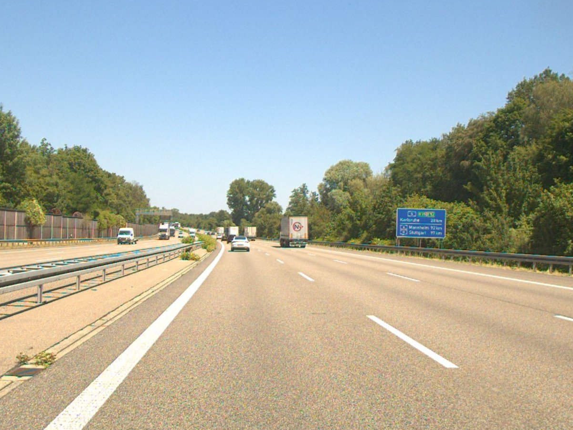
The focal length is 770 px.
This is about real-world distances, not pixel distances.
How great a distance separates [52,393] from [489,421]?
403 centimetres

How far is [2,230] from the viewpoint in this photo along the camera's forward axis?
7898 centimetres

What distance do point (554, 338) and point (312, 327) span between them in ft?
12.5

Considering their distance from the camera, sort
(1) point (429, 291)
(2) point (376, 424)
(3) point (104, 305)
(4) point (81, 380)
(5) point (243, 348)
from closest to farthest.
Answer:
(2) point (376, 424) → (4) point (81, 380) → (5) point (243, 348) → (3) point (104, 305) → (1) point (429, 291)

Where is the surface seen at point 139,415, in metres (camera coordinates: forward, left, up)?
(6.53, 1.26, -1.63)

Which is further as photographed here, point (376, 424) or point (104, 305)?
point (104, 305)

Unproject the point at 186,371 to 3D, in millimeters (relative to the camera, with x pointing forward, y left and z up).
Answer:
(8666, 1131, -1687)

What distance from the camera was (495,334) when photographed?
12.1m

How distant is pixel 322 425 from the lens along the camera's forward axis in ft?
20.5

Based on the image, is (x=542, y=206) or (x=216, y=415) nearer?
(x=216, y=415)

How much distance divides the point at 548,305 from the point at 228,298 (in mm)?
7384

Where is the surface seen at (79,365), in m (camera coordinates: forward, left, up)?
(9.02, 2.46, -1.69)

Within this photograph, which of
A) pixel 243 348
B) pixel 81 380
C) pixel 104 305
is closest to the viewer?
pixel 81 380

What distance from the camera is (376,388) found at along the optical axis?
25.6 ft

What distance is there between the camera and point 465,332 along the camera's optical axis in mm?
12392

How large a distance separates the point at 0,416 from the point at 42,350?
3.78 meters

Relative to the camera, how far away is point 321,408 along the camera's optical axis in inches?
272

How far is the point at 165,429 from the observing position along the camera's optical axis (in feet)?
19.7

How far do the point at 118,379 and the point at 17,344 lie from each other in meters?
3.23

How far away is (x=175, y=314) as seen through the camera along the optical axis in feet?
49.1

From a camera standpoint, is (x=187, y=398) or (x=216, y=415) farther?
(x=187, y=398)

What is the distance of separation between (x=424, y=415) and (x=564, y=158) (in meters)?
73.6

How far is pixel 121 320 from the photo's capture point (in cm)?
1389
